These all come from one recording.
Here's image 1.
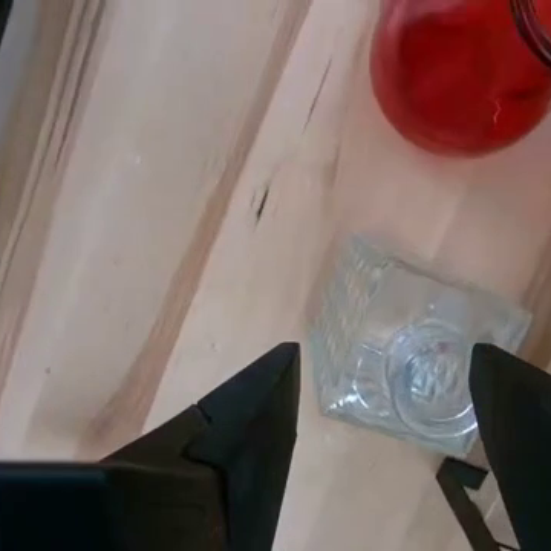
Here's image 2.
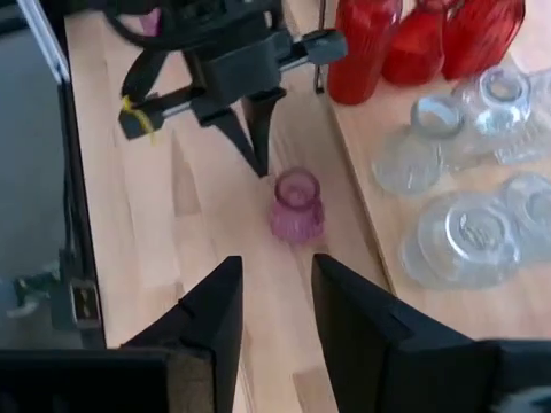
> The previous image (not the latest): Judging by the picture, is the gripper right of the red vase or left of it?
left
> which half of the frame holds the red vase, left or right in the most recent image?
right
